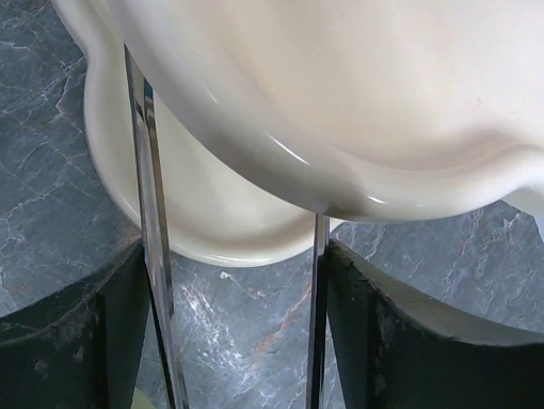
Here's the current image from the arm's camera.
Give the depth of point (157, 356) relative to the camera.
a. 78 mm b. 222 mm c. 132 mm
b
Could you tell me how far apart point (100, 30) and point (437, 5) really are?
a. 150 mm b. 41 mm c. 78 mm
a
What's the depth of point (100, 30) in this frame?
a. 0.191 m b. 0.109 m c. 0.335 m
a
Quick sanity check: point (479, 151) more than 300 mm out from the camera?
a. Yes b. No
b
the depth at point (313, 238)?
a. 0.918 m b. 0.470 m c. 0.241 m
c
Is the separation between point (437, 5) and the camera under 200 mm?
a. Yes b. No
a
